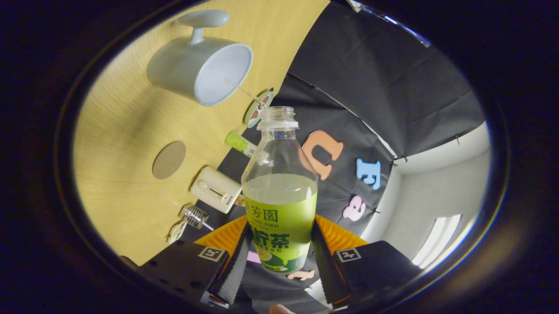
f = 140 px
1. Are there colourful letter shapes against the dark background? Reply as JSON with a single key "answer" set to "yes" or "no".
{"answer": "yes"}
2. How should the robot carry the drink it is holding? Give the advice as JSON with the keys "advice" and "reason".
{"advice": "Keep the bottle upright, move it slowly and don't squeeze it hard.", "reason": "It has liquid inside and its top is open, so tilting or squeezing could spill it."}
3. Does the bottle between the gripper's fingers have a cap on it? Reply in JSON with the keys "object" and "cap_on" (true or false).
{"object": "bottle", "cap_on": false}
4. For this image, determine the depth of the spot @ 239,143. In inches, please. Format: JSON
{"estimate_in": 20.3}
